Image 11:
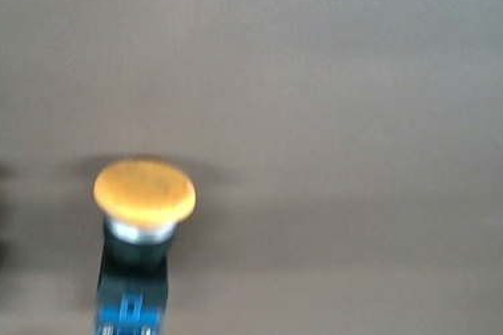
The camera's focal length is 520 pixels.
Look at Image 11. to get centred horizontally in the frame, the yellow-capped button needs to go right.
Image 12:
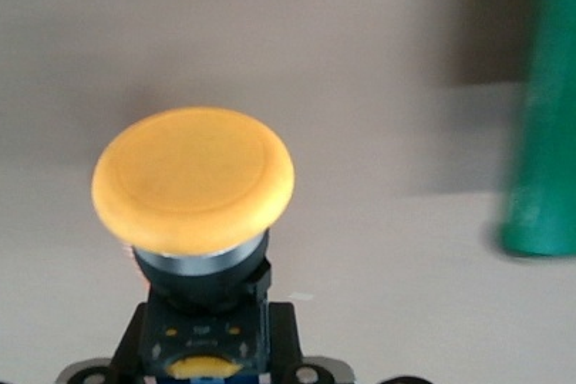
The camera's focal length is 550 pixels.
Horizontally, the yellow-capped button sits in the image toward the left.
